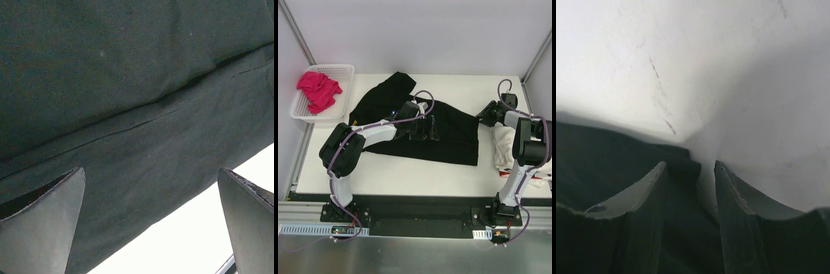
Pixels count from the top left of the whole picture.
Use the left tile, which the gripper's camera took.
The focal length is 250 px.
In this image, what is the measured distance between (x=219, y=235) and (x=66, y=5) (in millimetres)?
287

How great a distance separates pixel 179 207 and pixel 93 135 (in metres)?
0.12

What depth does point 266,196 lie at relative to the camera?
0.09m

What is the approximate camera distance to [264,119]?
0.28m

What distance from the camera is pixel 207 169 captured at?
252 mm

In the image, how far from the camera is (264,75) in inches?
10.41

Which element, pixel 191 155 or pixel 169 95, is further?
pixel 191 155

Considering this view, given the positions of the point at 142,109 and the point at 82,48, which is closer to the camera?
the point at 82,48

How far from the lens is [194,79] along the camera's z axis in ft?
0.70

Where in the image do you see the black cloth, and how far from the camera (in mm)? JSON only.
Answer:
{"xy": [106, 69], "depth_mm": 166}

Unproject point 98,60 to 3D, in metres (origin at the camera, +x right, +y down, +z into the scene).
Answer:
(-0.024, -0.048, 0.162)

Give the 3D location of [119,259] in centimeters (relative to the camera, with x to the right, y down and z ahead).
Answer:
(-1.5, 10.6, 21.6)

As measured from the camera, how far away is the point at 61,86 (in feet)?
0.50

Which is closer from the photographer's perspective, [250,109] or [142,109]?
[142,109]

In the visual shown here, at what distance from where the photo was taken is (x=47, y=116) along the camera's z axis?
152mm

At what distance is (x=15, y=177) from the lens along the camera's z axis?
149 mm

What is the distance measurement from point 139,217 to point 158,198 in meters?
0.02

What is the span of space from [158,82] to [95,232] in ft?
0.41
